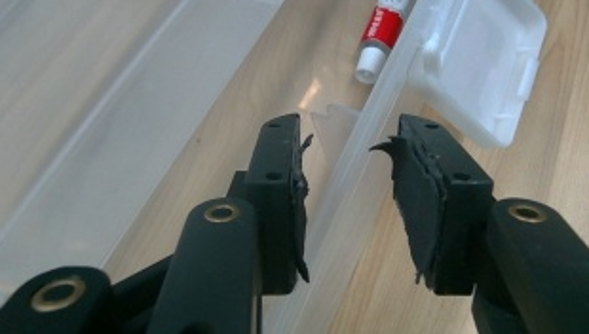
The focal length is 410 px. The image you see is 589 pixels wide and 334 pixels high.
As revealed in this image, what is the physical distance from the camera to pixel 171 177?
0.24 m

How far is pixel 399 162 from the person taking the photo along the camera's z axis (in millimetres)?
108

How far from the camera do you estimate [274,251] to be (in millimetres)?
85

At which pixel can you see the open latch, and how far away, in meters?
(487, 50), 0.159 meters

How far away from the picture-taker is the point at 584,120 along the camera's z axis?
0.20m

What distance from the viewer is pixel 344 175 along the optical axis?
108mm

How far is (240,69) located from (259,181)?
0.20 m

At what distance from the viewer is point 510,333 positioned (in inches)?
2.73

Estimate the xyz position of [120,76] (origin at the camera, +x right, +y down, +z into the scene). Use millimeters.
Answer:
(-118, -61, 285)

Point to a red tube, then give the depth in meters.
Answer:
(392, 4), 0.236 meters

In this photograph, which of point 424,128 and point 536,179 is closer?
point 424,128

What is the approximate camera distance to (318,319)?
18.6cm

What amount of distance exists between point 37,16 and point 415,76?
0.32 metres

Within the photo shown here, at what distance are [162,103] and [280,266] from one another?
208 millimetres

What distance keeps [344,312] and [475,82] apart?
0.12 metres

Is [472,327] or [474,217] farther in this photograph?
[472,327]

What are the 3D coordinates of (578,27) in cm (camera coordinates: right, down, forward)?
(16.6, -8.2, 22.7)

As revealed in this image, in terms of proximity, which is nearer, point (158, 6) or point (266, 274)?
point (266, 274)

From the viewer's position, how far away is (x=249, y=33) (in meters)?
0.28
